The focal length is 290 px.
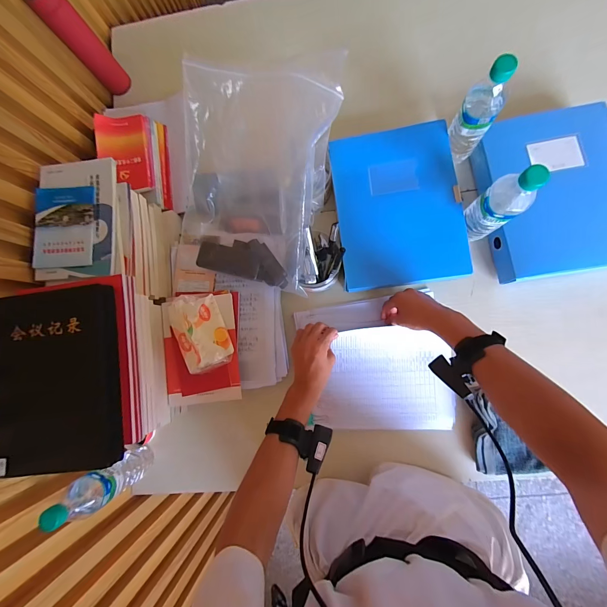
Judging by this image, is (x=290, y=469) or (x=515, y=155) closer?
(x=290, y=469)

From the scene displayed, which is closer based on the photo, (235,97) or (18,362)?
(18,362)

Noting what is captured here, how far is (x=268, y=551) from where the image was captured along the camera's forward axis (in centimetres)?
35.5

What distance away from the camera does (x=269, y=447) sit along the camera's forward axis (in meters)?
0.43

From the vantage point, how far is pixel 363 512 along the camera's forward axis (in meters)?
0.47

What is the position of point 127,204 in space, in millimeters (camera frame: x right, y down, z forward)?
(-328, -184, 539)

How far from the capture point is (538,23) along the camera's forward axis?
64.1 centimetres

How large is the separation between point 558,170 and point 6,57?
1.04 meters

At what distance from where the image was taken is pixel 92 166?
500 mm

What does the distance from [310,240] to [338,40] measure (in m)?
0.59

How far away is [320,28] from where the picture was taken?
754 mm

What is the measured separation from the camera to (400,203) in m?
0.57

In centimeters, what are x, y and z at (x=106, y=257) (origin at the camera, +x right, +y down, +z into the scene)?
(-34.0, -8.0, 49.9)

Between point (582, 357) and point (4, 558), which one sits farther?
point (582, 357)

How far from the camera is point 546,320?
605 millimetres

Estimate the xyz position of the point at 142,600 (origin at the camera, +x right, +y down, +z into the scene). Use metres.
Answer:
(-0.358, 0.659, 0.640)

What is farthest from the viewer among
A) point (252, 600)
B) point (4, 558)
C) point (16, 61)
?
point (16, 61)

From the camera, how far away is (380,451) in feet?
2.00

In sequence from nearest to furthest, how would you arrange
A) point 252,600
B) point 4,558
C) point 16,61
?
point 252,600, point 4,558, point 16,61

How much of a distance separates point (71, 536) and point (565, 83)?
1335mm

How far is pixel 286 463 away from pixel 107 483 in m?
0.35

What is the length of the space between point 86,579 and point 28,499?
0.693ft

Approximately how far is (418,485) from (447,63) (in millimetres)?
916
